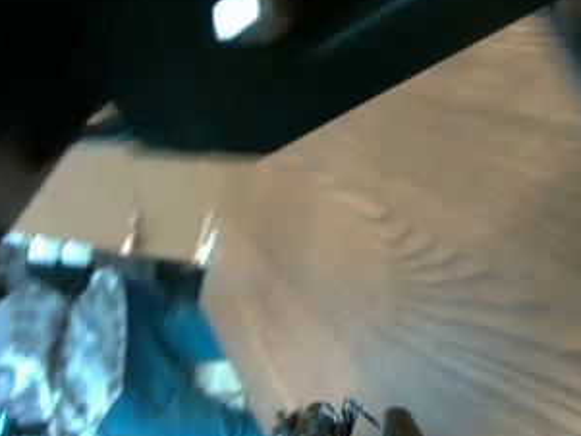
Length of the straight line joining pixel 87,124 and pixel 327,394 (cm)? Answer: It comes to 47.1 centimeters.
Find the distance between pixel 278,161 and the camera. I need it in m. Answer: Approximately 0.722 meters.
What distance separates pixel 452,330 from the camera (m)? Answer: That's 0.377 meters.
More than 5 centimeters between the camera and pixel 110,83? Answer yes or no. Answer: yes
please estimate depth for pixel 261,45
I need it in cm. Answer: 6.7 centimeters, roughly.
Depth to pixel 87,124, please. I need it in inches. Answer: It's 3.1 inches away.
